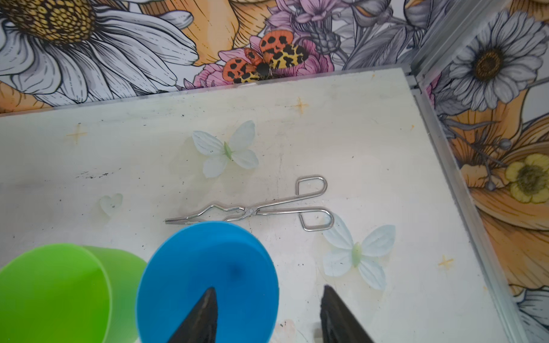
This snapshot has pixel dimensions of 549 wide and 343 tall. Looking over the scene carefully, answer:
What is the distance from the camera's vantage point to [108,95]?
14.37 inches

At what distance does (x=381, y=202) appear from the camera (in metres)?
0.306

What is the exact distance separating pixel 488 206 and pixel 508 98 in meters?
0.156

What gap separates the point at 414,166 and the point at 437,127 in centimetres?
13.4

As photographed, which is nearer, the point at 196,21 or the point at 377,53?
the point at 196,21

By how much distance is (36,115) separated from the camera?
1.110ft

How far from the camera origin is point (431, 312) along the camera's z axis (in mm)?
260

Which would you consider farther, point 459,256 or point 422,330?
point 459,256

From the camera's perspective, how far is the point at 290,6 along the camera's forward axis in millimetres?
289

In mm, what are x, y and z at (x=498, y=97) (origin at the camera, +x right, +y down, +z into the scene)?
(330, -102, 314)

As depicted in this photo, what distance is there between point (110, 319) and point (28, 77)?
411 millimetres

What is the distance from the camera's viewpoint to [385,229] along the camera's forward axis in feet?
0.963

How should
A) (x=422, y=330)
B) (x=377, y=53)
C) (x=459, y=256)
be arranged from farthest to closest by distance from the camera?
(x=377, y=53) > (x=459, y=256) > (x=422, y=330)

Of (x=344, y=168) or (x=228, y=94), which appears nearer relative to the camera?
(x=344, y=168)

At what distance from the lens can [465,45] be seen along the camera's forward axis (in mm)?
352

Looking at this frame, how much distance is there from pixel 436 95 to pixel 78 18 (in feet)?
1.921

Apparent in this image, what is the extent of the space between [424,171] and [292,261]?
246mm

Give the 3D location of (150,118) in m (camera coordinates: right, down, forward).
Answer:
(-0.212, -0.083, 0.342)

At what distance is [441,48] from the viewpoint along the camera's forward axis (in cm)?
37.2

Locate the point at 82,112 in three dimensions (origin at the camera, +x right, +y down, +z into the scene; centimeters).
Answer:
(-32.9, -9.4, 34.2)

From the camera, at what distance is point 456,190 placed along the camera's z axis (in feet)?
1.155

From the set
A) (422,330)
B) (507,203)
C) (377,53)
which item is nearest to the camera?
(422,330)

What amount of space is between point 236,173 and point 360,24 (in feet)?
0.958
